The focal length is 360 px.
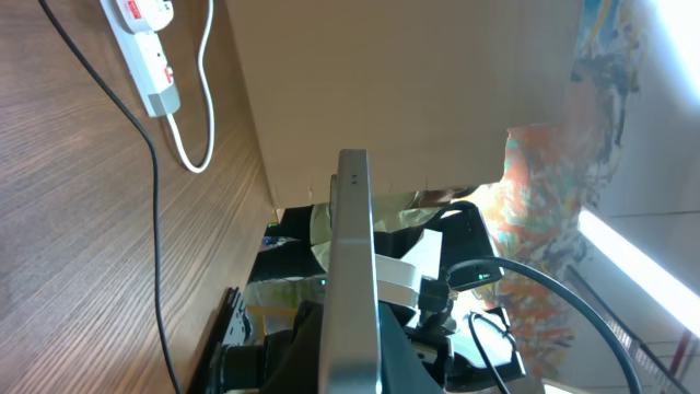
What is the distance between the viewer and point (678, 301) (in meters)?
1.802

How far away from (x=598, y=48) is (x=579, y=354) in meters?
2.932

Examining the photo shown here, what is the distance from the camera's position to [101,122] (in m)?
0.366

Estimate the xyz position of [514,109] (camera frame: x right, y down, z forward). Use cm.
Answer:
(41.4, -22.2, 89.3)

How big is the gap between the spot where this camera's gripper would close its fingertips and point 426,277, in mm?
92

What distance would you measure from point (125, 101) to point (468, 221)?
399mm

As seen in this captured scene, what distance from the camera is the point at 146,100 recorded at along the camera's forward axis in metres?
0.439

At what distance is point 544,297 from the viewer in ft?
10.606

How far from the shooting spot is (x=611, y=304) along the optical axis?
115.25 inches

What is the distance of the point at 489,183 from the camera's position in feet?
3.291

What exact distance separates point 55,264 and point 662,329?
3.584 m

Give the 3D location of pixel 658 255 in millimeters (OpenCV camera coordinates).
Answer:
(2329, 436, 2651)

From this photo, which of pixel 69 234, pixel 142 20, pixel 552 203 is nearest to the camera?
pixel 69 234

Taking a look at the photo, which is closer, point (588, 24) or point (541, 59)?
point (541, 59)

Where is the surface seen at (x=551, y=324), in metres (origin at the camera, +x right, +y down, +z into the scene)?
(1.931, 1.216, 3.380)

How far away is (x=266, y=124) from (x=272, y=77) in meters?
0.118

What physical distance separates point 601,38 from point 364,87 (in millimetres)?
2225

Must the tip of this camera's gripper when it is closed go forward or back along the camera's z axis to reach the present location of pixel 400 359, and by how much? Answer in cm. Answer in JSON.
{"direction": "back", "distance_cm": 3.1}

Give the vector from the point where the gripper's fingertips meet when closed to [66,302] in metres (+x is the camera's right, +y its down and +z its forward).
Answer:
(-0.247, 0.058, 0.210)

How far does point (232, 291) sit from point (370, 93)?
1.773ft

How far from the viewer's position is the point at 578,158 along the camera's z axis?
2627 millimetres

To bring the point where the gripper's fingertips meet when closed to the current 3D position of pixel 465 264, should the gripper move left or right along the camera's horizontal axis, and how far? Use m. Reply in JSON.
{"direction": "right", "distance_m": 0.083}

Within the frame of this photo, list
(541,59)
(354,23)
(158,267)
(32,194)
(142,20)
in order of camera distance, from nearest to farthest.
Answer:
(32,194)
(142,20)
(158,267)
(354,23)
(541,59)

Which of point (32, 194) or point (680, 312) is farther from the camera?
point (680, 312)

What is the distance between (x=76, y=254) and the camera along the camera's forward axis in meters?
0.320

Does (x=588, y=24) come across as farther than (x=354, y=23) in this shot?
Yes

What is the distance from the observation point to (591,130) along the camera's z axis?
2.531 metres
